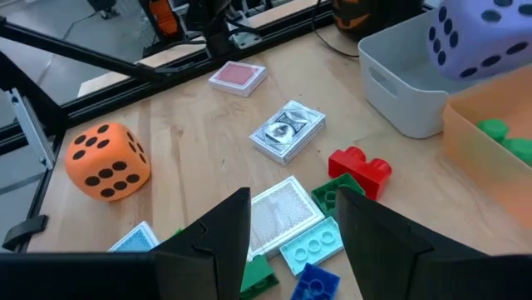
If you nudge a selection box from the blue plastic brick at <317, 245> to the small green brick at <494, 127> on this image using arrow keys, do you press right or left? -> Right.
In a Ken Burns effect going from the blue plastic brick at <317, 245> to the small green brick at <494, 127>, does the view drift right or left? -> Right.
